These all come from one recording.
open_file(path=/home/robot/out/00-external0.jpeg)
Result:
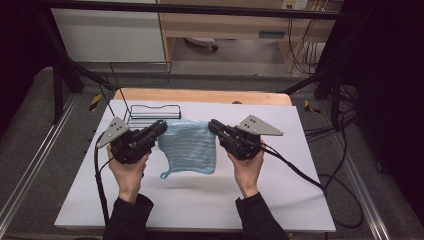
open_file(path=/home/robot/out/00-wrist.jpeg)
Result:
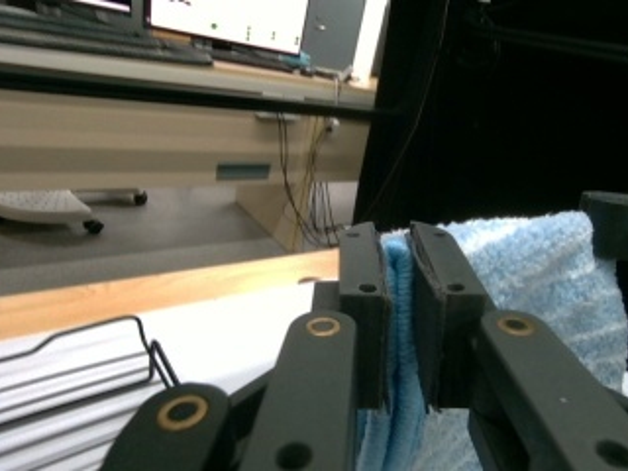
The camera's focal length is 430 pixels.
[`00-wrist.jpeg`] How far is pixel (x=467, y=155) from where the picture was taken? ~150.7 cm
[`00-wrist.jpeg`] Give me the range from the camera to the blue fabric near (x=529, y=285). ~14.5 cm
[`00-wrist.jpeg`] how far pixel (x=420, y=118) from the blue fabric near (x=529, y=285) ~140.5 cm
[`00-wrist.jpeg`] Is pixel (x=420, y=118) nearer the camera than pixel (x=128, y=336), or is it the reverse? pixel (x=128, y=336)
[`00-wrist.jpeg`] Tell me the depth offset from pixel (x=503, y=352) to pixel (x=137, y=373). ~30.8 cm
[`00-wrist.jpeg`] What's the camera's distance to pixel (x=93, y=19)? ~149.7 cm
